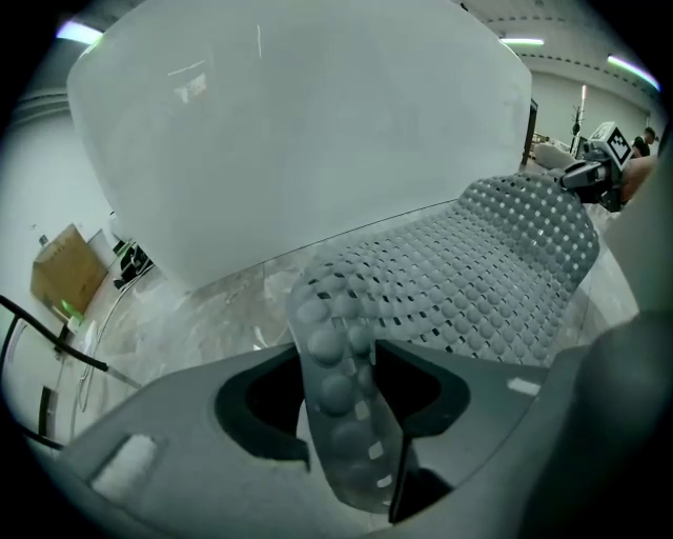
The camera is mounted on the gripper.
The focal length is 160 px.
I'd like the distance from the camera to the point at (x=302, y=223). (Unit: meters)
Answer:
About 0.296 metres
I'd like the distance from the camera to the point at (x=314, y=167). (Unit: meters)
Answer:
About 0.239 metres
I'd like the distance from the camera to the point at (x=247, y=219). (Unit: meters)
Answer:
About 0.251 metres
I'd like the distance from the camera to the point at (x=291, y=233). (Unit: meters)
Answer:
About 0.300 metres
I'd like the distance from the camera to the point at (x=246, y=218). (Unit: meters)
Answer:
About 0.249 metres
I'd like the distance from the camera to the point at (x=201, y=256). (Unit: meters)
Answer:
About 0.253 metres
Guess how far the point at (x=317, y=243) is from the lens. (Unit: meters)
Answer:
About 0.331 metres
